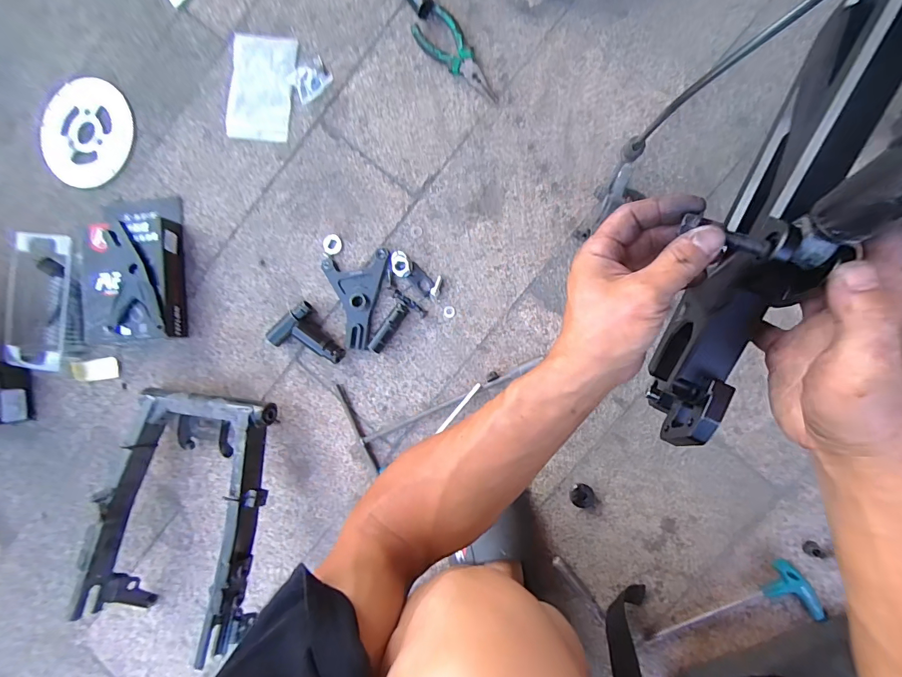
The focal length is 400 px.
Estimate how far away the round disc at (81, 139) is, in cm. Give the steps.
Edges: (87, 76), (87, 189)
Physical size across the line of sight ≈ 18.3 cm
Apparent size = 189 - 76 = 113 px
Depth = focal length × physical size / apparent size = 400 × 18.3 / 113 = 64.8 cm
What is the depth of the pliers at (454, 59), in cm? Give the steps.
Edges: (432, 0), (493, 102)
Physical size across the line of sight ≈ 16.4 cm
Apparent size = √((493 - 432)² + (102 - 0)²) = 119 px
Depth = focal length × physical size / apparent size = 400 × 16.4 / 119 = 55.1 cm
